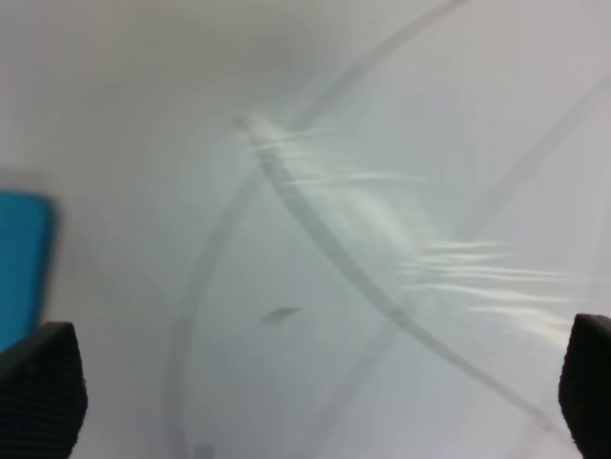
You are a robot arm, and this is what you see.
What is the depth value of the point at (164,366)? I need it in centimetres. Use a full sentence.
The range from the camera to the point at (164,366) is 25.2 centimetres.

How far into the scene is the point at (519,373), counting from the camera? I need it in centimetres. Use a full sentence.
Looking through the camera, the point at (519,373) is about 25.7 centimetres away.

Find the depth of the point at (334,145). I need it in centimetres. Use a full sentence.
The point at (334,145) appears at a camera distance of 26.2 centimetres.

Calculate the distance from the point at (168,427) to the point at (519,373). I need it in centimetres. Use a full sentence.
The 3D distance between the point at (168,427) and the point at (519,373) comes to 15.5 centimetres.

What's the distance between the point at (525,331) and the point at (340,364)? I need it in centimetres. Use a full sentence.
The segment joining the point at (525,331) and the point at (340,364) has a length of 8.4 centimetres.

